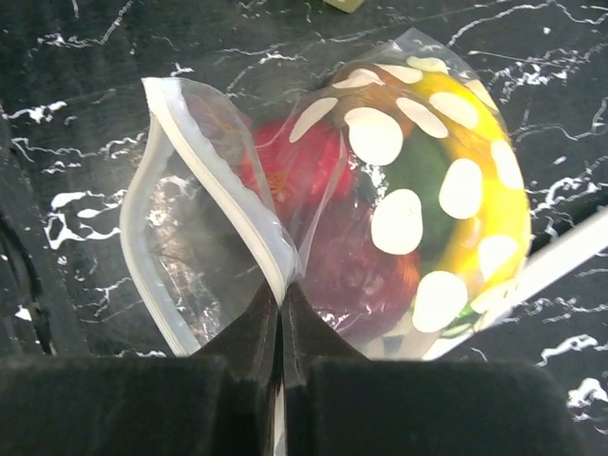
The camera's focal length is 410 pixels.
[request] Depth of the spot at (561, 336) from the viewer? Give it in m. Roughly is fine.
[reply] 0.38 m
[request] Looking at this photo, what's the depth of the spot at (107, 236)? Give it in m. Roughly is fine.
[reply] 0.31 m
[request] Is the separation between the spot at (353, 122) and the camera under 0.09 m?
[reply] no
